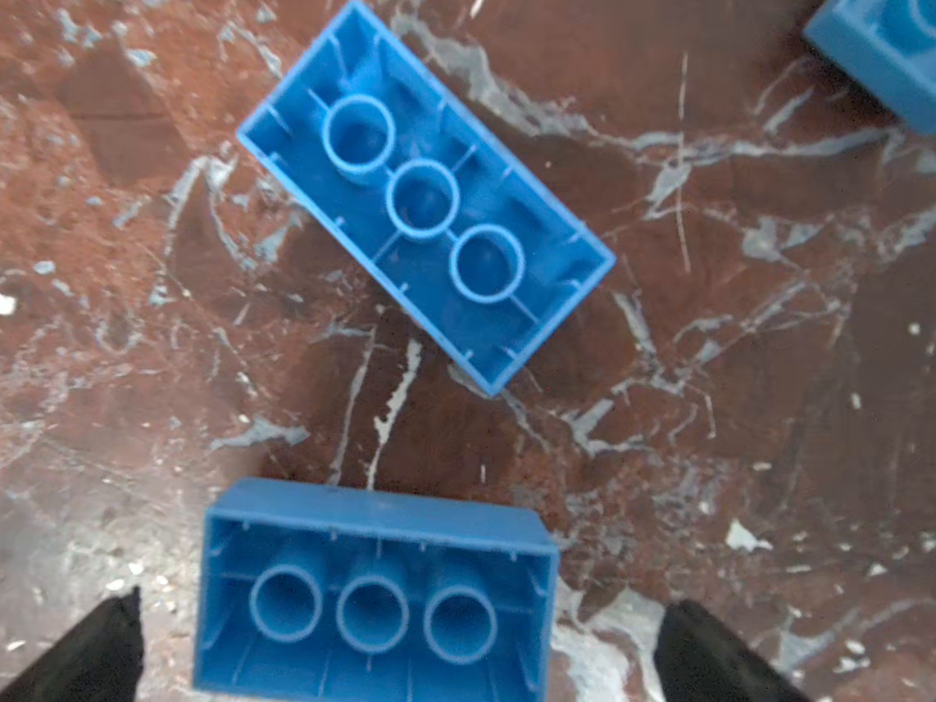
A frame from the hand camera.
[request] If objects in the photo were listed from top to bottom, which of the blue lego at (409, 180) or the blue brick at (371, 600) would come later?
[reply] the blue brick
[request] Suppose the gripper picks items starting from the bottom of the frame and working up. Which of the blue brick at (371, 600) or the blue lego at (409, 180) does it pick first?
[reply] the blue brick
